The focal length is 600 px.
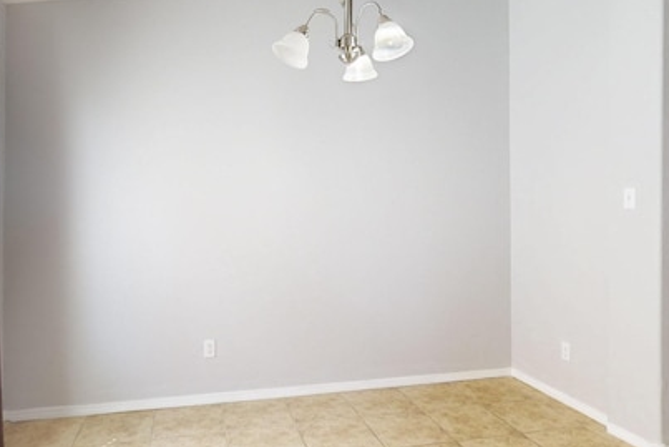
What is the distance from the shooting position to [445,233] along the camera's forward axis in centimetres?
428

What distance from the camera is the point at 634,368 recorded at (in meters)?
3.06

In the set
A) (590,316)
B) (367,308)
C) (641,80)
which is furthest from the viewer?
(367,308)

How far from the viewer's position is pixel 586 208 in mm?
3530

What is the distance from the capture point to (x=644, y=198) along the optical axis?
2963 millimetres

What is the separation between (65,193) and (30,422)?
1402mm

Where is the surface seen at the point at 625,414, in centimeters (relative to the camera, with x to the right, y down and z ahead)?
(154, 101, 316)

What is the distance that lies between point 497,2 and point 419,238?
1.79 m

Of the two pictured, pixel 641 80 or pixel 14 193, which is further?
pixel 14 193

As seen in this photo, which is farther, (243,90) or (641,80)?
(243,90)

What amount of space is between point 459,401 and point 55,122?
3.10 metres

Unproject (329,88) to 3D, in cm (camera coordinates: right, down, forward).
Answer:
(-3, -92, 409)

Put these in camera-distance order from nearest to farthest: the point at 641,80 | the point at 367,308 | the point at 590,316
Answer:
the point at 641,80 < the point at 590,316 < the point at 367,308

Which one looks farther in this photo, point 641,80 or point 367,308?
point 367,308

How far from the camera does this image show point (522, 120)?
4.17 metres

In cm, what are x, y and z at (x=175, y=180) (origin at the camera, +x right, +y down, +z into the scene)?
(-103, -28, 397)

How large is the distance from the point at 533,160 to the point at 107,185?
281 cm

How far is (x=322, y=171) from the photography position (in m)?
4.12

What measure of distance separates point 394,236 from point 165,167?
63.0 inches

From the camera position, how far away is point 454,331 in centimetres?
430

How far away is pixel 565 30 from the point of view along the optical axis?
3.65 metres

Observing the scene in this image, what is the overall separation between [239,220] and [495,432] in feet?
6.72

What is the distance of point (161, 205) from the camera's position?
13.0 ft
